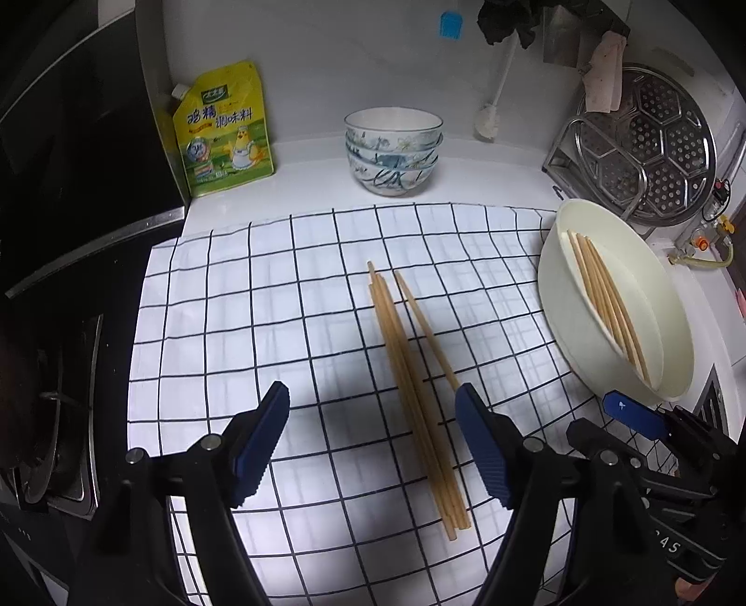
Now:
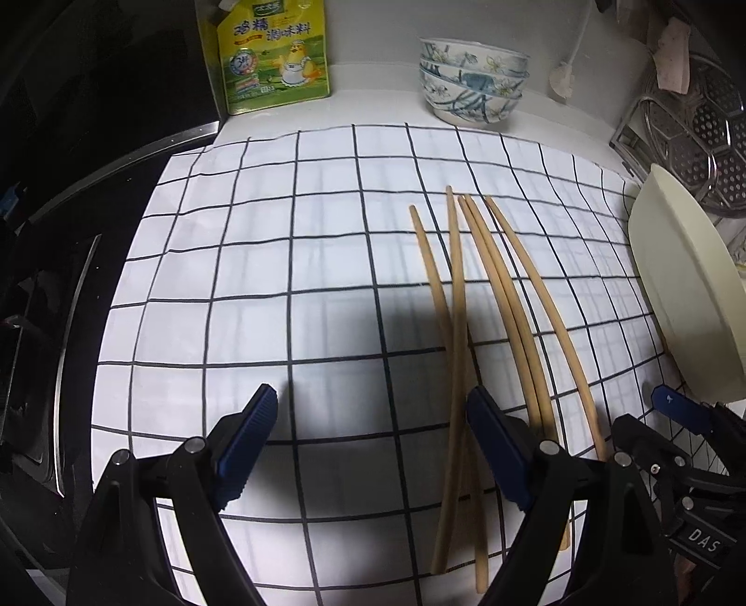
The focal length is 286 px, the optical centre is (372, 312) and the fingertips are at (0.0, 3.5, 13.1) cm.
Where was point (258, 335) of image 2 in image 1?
[239, 397]
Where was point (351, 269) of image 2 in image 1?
[294, 347]
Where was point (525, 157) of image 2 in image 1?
[437, 221]
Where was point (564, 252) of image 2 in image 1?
[462, 307]
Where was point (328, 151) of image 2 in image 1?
[272, 245]
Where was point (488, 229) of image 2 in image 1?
[392, 301]
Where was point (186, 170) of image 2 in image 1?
[166, 264]
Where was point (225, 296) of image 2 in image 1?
[214, 371]
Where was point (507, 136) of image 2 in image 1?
[420, 204]
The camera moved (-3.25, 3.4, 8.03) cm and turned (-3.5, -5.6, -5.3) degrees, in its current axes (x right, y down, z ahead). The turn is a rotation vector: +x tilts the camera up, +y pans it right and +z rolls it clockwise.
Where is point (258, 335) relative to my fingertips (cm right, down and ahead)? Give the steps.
Same point in image 1: (239, 397)
Lens distortion: too large to triangulate
Estimated depth ≈ 13.8 cm
Right of the camera ≈ -5.9 cm
Down from the camera ≈ 1.2 cm
From the fingertips = (right, down, depth) − fingertips = (-5.9, 1.2, 13.8) − (0.0, 3.5, 13.1) = (-5.9, -2.3, 0.7) cm
Between the fingers? no
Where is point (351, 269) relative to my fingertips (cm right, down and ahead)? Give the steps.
Same point in image 1: (294, 347)
Lens distortion: small
Corrected for the turn = (294, 347) rotated by (3.5, 5.6, 5.3) degrees = (322, 323)
Shift in y = 323 − 269 = 54 px
Pixels from centre = 323 − 312 = 11 px
Depth = (focal length × move down − pixels from centre × move ahead) / shift = (286 × 3.4 − 11 × 8.03) / 54 = (972.4 − 88.33) / 54 = 884.07 / 54 = 16.4 cm
Right of the camera = (x − centre x) × depth / focal length = (351 − 372) × 16.4 / 286 = -1.2 cm
Down from the camera = (y − centre y) × depth / focal length = (269 − 312) × 16.4 / 286 = -2.5 cm
From the fingertips = (right, down, depth) − fingertips = (-1.2, -2.5, 16.4) − (0.0, 3.5, 13.1) = (-1.2, -6.0, 3.3) cm
Between the fingers? no
